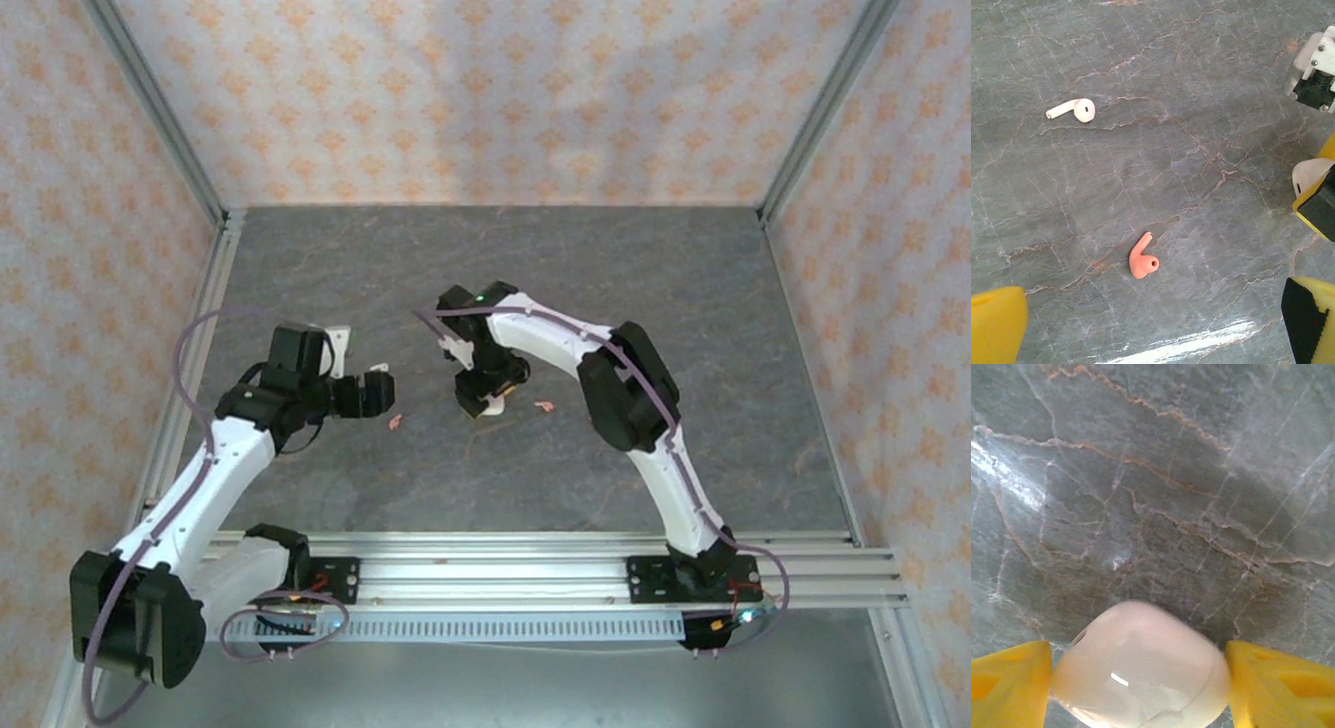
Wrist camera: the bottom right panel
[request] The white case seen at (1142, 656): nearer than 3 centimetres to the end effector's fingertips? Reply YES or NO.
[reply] YES
